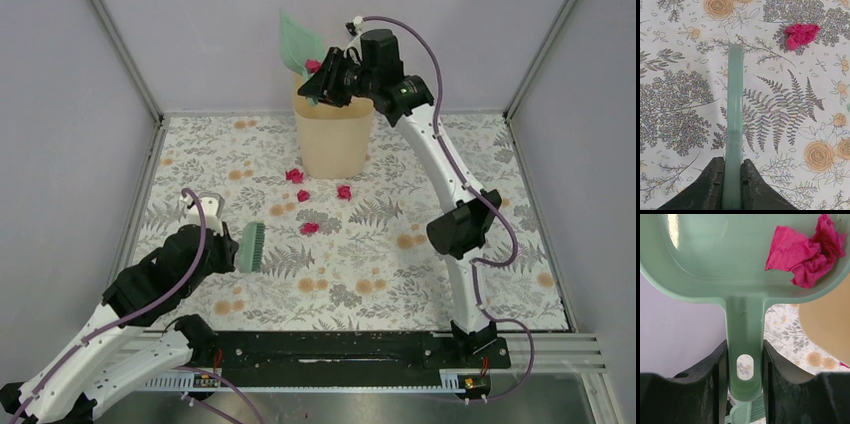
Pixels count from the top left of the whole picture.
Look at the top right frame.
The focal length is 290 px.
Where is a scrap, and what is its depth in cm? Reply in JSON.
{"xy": [802, 34], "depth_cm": 37.4}
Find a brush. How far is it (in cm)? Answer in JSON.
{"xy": [735, 102], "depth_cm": 17.1}
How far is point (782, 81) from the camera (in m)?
0.379
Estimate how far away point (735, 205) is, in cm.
11.7
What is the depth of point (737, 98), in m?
0.172
